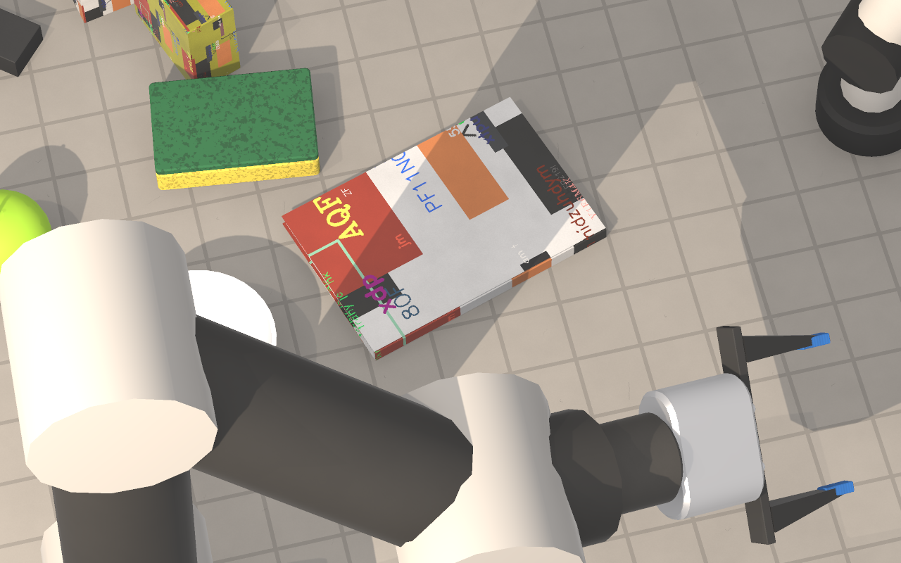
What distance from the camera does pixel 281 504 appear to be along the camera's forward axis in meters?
2.41

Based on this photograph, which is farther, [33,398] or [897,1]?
[897,1]

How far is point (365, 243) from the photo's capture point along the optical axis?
8.183 ft

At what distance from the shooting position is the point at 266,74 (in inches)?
100.11

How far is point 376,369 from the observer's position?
2.46m

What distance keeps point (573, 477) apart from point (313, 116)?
0.51m

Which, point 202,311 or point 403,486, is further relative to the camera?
point 202,311

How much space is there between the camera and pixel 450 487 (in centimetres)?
205.1

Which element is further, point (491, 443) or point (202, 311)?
point (202, 311)

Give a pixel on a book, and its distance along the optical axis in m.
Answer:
(443,227), 2.499 m

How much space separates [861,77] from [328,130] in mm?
361

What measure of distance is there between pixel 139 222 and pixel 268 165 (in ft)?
1.76

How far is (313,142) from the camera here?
2.52m

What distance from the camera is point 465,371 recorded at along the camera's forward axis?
8.063 feet

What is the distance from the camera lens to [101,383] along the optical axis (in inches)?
75.88

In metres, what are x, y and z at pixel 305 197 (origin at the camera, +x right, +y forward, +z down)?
(-0.096, 2.525, -0.056)

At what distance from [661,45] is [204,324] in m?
0.67

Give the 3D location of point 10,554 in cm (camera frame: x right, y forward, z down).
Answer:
(-27.7, 239.8, 17.3)
